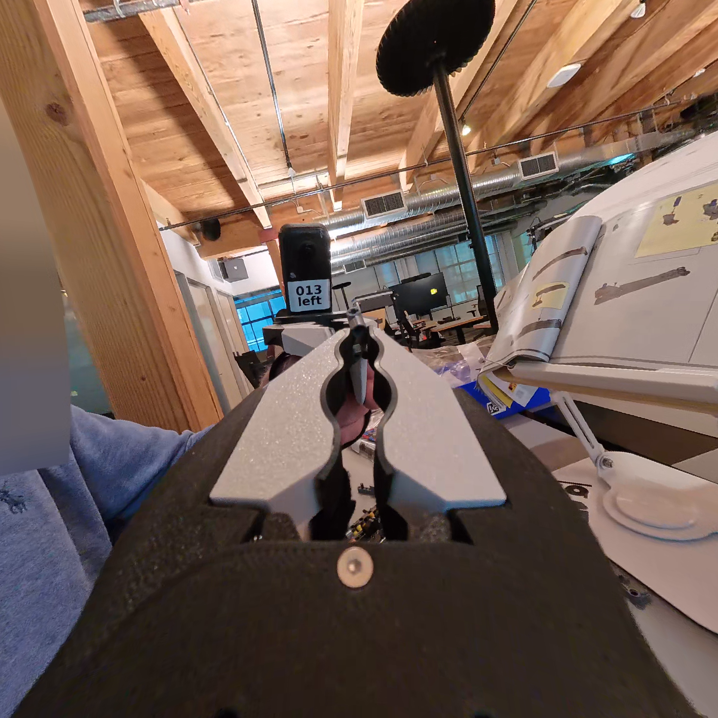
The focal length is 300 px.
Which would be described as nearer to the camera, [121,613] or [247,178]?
[121,613]

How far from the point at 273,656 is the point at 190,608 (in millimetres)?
14

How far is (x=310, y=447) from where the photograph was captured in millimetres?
75

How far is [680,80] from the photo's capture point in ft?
13.383

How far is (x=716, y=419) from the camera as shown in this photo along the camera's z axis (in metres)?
0.441

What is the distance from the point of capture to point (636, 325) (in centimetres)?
26.9

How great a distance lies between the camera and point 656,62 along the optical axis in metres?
3.631

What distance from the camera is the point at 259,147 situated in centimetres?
370.7

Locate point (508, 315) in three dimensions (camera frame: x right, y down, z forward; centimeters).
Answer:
(21.5, -6.2, 43.5)

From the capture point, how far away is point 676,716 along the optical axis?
0.039 meters

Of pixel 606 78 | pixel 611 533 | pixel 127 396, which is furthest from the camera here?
pixel 606 78

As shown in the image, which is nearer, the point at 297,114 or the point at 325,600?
the point at 325,600

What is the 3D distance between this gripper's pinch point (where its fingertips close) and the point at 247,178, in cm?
434.8

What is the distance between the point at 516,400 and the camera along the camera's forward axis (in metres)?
0.513

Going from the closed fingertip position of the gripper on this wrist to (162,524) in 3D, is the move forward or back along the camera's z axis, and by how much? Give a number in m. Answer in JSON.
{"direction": "back", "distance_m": 0.094}

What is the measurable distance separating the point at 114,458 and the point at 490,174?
596.1cm

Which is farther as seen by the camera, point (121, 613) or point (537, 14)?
point (537, 14)

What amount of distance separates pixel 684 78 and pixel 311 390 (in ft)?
22.955

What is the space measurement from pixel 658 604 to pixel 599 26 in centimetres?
463.4

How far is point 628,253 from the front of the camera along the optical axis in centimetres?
30.7

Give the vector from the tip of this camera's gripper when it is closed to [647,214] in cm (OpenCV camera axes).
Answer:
(29.6, -13.3, 15.7)

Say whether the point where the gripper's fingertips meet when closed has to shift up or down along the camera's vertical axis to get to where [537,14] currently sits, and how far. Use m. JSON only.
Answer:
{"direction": "up", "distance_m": 3.365}

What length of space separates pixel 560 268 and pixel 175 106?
3873 mm

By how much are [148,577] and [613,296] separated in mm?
392

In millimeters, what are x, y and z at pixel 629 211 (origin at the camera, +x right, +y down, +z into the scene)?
(298, -163, 333)

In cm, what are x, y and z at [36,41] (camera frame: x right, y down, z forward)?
(-67.6, -66.5, 63.1)

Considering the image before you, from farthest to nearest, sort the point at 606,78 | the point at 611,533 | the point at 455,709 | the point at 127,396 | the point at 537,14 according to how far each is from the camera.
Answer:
1. the point at 606,78
2. the point at 537,14
3. the point at 127,396
4. the point at 611,533
5. the point at 455,709
